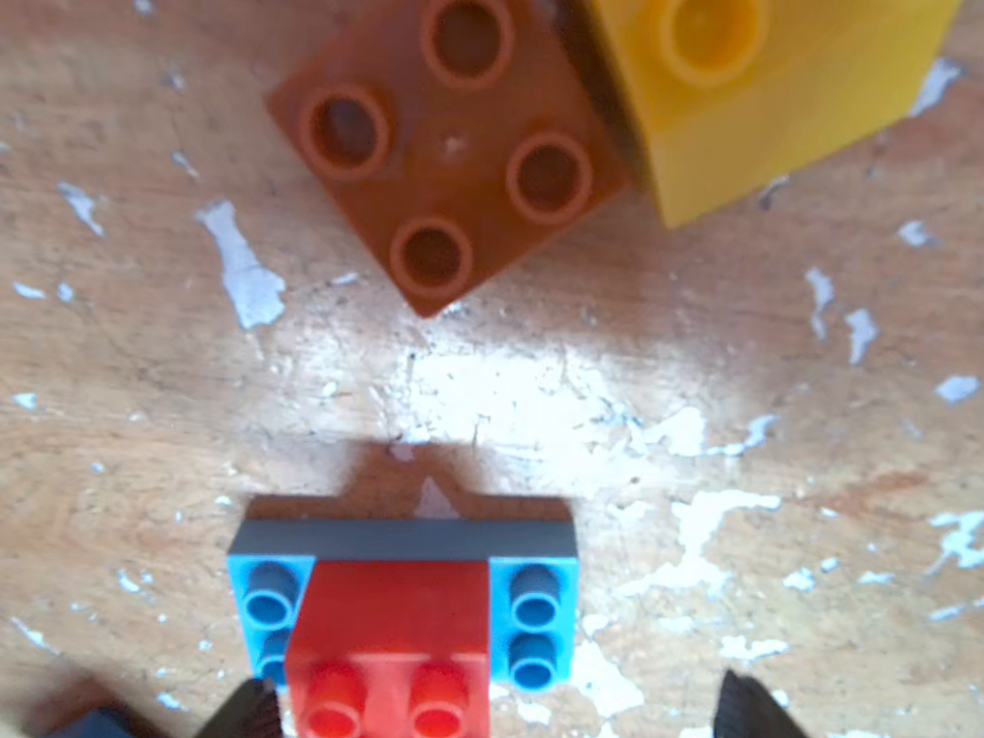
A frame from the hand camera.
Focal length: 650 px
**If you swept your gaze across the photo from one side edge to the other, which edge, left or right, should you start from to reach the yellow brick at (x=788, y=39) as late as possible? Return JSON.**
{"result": "left"}

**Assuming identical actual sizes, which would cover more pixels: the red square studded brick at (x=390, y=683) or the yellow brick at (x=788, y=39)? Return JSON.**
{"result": "the yellow brick"}

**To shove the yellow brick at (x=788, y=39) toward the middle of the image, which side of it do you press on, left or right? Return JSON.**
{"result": "right"}

